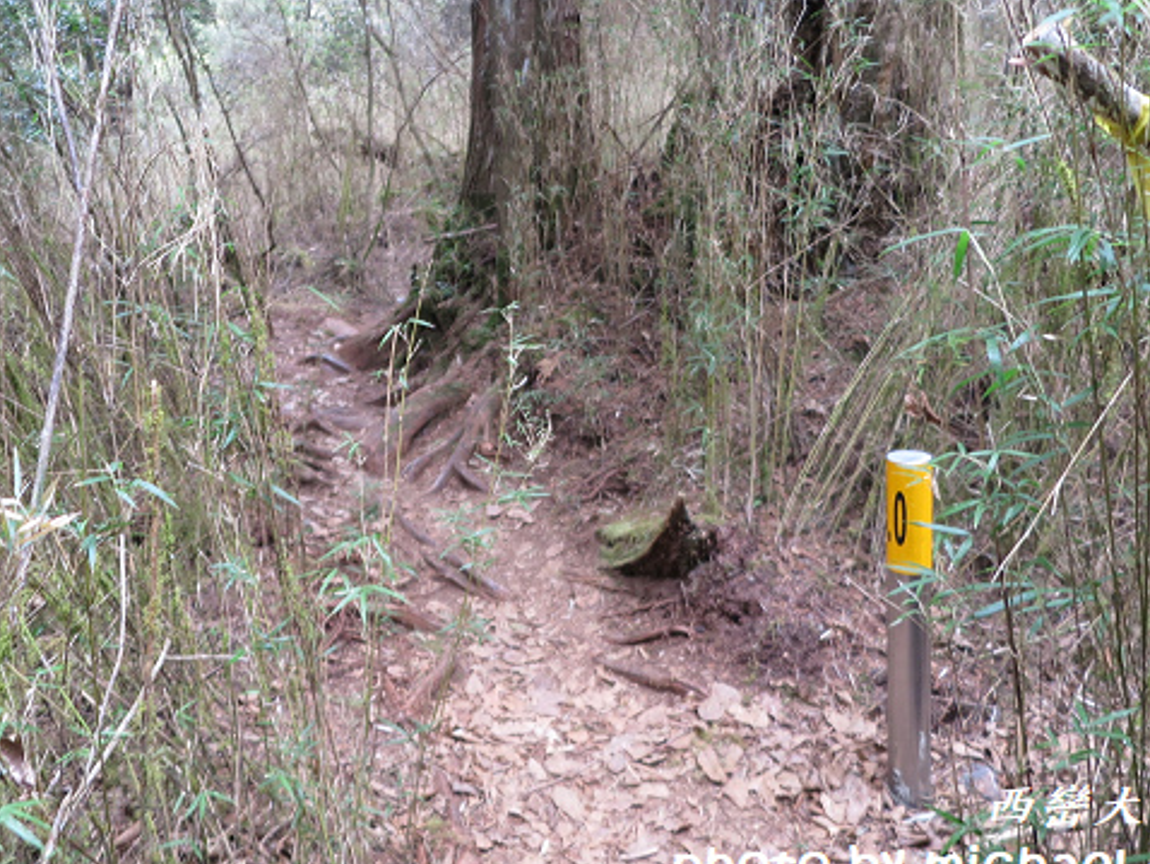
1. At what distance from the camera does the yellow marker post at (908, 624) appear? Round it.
2.4 metres
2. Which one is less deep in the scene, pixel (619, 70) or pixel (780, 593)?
pixel (780, 593)
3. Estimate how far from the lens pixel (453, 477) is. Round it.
4.0 metres
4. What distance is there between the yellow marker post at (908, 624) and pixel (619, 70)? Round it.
2.4 metres
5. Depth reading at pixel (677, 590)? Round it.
3.3 metres
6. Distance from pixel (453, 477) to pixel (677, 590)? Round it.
1.0 metres
